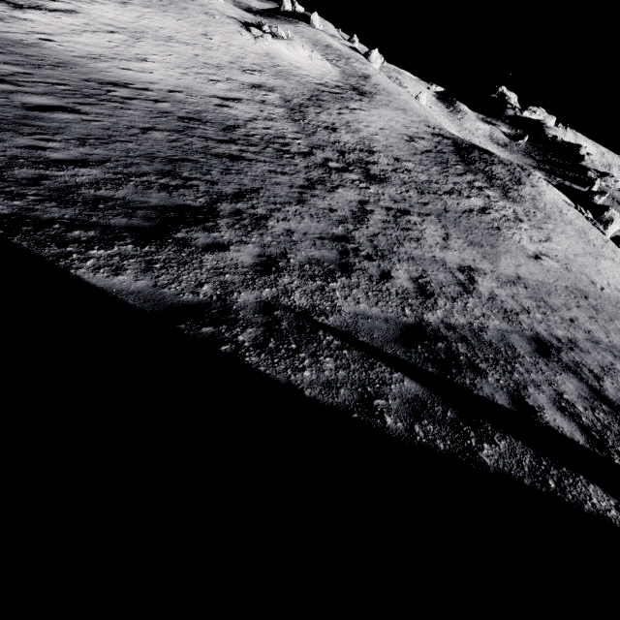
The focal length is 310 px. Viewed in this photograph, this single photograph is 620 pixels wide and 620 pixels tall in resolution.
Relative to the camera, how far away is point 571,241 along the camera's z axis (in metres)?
20.2

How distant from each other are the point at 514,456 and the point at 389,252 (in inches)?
269

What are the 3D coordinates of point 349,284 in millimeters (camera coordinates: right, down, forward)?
(848, -555, 6703)

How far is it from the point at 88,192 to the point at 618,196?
376 feet

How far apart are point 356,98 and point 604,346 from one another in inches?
1335

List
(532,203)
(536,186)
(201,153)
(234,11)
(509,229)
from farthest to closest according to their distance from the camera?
(234,11)
(536,186)
(532,203)
(509,229)
(201,153)

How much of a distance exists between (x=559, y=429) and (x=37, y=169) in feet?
35.6

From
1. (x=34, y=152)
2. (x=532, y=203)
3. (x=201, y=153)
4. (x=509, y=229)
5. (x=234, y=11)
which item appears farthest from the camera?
(x=234, y=11)

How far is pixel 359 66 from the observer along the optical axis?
51.4 metres

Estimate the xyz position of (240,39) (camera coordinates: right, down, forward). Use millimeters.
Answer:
(-6675, -26094, 29875)

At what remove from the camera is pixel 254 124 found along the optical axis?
17.4 meters

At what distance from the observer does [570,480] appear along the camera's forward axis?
11.4 feet

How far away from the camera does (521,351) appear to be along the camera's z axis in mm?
6703

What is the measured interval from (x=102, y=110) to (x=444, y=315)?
1442 cm

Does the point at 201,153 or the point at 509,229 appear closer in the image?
the point at 201,153

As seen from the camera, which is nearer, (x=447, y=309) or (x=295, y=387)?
(x=295, y=387)

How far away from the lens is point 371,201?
1373 centimetres

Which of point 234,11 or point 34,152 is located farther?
point 234,11

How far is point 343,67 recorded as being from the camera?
1838 inches

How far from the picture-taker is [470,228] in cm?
1548

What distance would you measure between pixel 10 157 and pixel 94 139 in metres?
3.05

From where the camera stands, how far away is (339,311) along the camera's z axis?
18.6 feet

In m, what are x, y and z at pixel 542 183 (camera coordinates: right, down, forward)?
(21.62, -11.73, 28.77)
